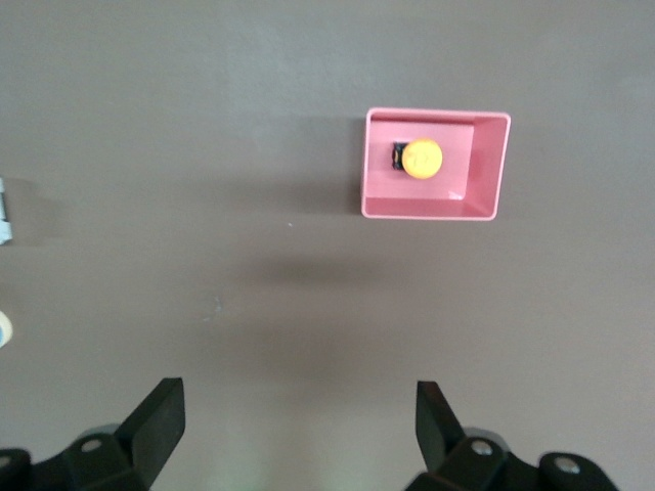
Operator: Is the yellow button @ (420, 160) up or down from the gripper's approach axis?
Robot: Up
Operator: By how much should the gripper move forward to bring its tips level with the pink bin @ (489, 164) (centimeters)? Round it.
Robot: 28cm
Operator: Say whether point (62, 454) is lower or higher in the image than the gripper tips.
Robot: Lower
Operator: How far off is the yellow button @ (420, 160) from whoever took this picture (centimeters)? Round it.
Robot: 38cm
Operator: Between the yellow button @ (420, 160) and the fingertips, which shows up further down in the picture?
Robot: The fingertips
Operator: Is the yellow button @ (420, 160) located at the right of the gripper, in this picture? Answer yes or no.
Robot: Yes
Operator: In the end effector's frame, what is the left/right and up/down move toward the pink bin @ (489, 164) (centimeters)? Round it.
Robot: Right: 19cm / up: 12cm
